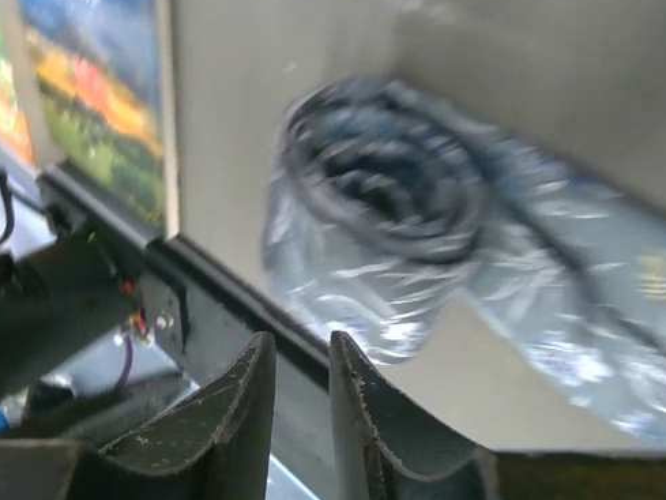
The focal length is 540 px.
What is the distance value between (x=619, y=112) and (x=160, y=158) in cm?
23.5

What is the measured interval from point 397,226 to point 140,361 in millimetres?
431

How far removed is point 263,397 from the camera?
0.10 metres

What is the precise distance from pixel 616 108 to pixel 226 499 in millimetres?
144

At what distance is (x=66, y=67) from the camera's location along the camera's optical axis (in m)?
0.33

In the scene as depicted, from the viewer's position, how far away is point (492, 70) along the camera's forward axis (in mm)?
168

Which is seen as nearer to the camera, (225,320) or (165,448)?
(165,448)

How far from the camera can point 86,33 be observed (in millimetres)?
294

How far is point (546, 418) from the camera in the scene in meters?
0.22

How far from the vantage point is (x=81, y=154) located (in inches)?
14.77

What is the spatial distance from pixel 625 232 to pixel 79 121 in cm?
33.0

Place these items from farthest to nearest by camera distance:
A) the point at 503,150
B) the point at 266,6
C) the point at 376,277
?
the point at 266,6, the point at 503,150, the point at 376,277

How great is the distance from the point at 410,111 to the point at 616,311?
95 millimetres

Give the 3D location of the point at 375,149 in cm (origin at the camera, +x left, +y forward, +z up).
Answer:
(-1.4, 17.5, 3.3)

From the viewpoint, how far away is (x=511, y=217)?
0.592ft

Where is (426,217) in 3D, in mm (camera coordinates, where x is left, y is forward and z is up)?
(-27, 158, 9)

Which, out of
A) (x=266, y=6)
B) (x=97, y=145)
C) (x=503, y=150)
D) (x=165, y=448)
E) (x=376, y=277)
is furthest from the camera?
(x=97, y=145)

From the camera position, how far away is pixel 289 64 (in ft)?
0.72

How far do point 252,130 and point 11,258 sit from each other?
0.23 meters

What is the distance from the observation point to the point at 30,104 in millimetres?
376

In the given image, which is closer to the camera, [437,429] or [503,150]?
[437,429]

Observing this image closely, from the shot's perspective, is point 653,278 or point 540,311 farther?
point 540,311

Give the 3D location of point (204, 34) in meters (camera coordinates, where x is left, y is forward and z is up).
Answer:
(0.059, 0.247, 0.099)
